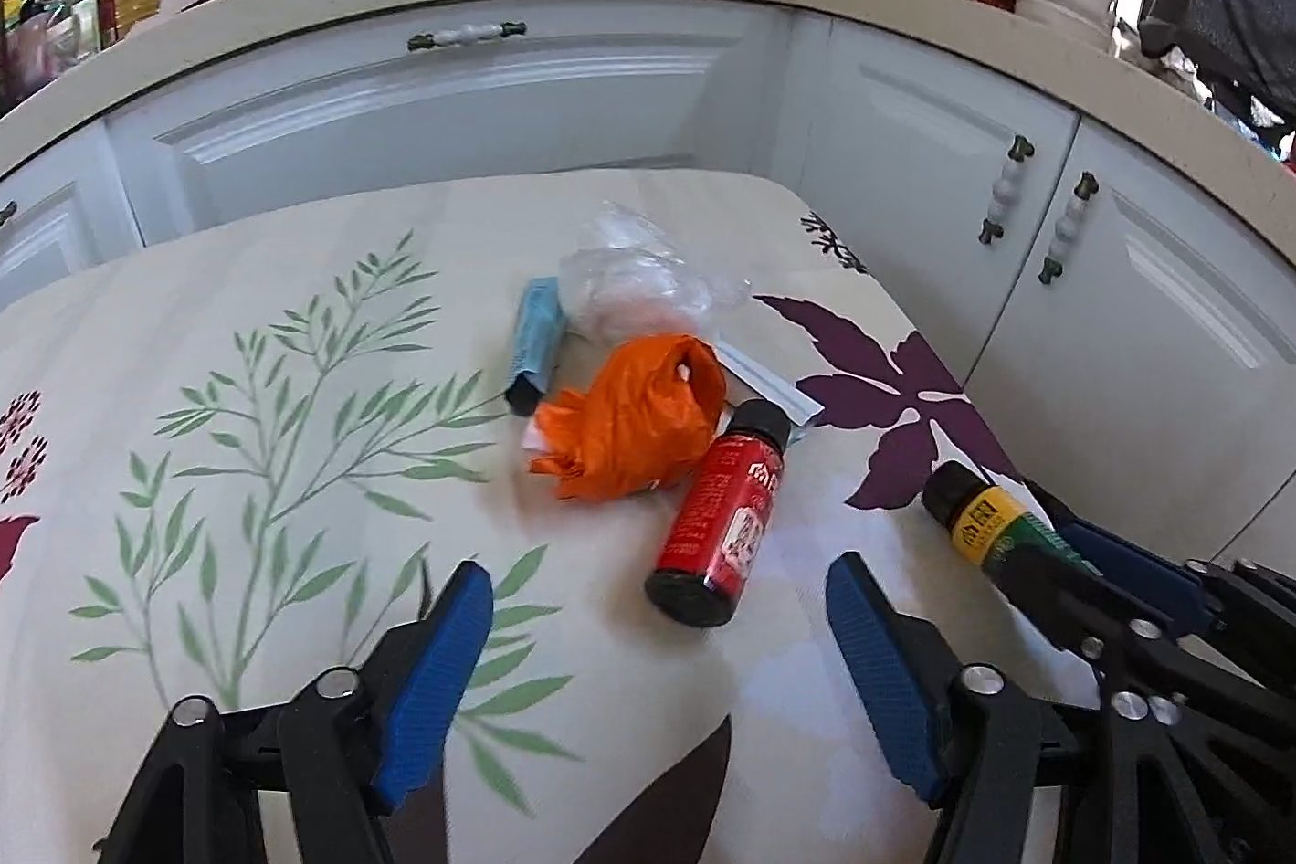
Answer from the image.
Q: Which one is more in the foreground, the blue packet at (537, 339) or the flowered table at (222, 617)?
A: The flowered table.
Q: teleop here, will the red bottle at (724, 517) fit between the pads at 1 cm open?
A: No.
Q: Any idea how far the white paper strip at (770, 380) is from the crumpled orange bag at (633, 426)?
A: Approximately 67 mm.
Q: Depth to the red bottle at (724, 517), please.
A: Approximately 138 mm.
